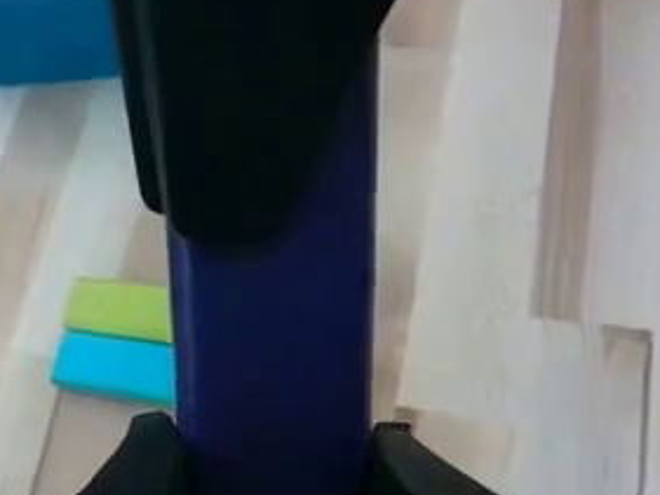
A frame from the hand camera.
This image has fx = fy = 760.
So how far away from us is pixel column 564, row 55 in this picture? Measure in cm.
36.3 centimeters
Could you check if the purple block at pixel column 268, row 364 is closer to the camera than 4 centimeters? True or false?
false
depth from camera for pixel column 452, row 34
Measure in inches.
14.8 inches
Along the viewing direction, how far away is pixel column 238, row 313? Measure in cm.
8.9 centimeters
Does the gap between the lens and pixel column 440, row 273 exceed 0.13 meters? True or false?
true
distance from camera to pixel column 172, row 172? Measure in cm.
7.9 centimeters
